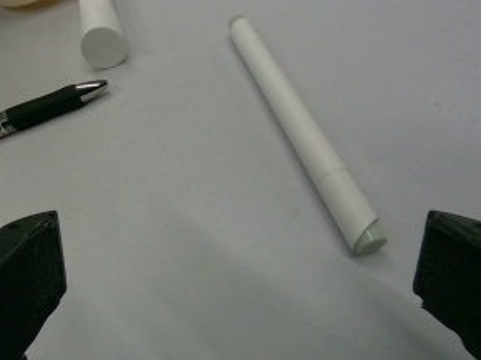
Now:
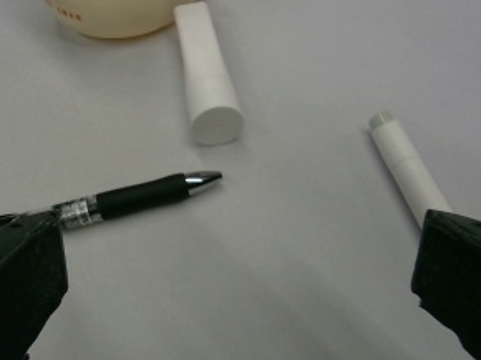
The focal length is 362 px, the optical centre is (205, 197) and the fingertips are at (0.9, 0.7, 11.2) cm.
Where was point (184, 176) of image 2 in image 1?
[75, 86]
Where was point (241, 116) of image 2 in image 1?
[123, 39]
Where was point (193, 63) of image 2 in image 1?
[85, 4]
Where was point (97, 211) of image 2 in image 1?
[8, 122]
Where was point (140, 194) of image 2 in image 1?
[42, 105]
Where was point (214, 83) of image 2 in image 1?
[97, 13]
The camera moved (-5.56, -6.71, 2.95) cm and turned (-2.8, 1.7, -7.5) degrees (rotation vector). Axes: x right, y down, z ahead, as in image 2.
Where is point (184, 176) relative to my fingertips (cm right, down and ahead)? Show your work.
Match in image 1: (75, 86)
Lens distortion: small
Without the rotation = (75, 86) rotated by (2.8, -1.7, 7.5) degrees = (78, 48)
Shift in y = 48 - 176 = -128 px
Pixels from centre = 48 - 197 = -149 px
Depth = (focal length · move down - pixels from centre · move ahead) / shift = (362 · (-6.71) - (-149) · 2.95) / (-128) = (-2429.02 - (-439.55)) / (-128) = -1989.47 / (-128) = 15.5 cm
Right of the camera = (x - centre x) · depth / focal length = (184 - 205) · 15.5 / 362 = -0.9 cm
Down from the camera = (y - centre y) · depth / focal length = (176 - 197) · 15.5 / 362 = -0.9 cm
From the fingertips = (right, down, depth) - fingertips = (-0.9, -0.9, 15.5) - (0.9, 0.7, 11.2) = (-1.8, -1.6, 4.3) cm
If I closed now, would that point be between the fingertips? no
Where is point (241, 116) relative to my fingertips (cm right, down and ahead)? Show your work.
Match in image 1: (123, 39)
Lens distortion: small
Without the rotation = (123, 39) rotated by (2.8, -1.7, 7.5) degrees = (133, 6)
Shift in y = 6 - 116 = -110 px
Pixels from centre = 6 - 197 = -191 px
Depth = (focal length · move down - pixels from centre · move ahead) / shift = (362 · (-6.71) - (-191) · 2.95) / (-110) = (-2429.02 - (-563.45)) / (-110) = -1865.57 / (-110) = 17.0 cm
Right of the camera = (x - centre x) · depth / focal length = (241 - 205) · 17.0 / 362 = 1.7 cm
Down from the camera = (y - centre y) · depth / focal length = (116 - 197) · 17.0 / 362 = -3.8 cm
From the fingertips = (right, down, depth) - fingertips = (1.7, -3.8, 17.0) - (0.9, 0.7, 11.2) = (0.8, -4.5, 5.8) cm
If I closed now, would that point be between the fingertips? no
